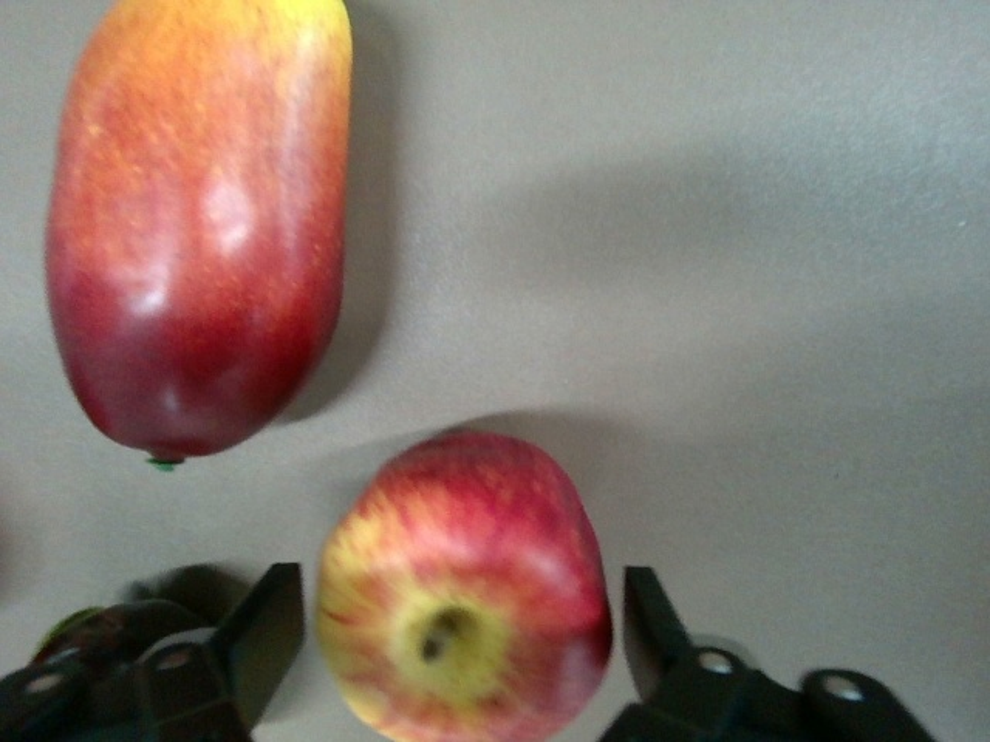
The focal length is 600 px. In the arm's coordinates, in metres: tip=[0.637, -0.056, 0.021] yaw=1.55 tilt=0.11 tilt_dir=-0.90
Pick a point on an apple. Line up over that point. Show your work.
Apple: at (466, 608)
Where the gripper would land: (462, 604)
Error right in the image ~ 0.007 m
Error up in the image ~ 0.021 m
Image right, in the arm's axes = (cos(yaw), sin(yaw)) = (cos(1.55), sin(1.55)) = (0.021, 1.000)
Image up, in the arm's axes = (-sin(yaw), cos(yaw)) = (-1.000, 0.021)
Move = error right * image right + error up * image up = 0.007 * (0.021, 1.000) + 0.021 * (-1.000, 0.021) = (-0.021, 0.007) m
New position = tip + move = (0.637, -0.056) + (-0.021, 0.007) = (0.616, -0.049) m
Length of the move = sqrt((-0.021)**2 + 0.007**2) = 0.022 m
Lined up before moving (within 0.02 m)? 0.022 >= 0.02, so no
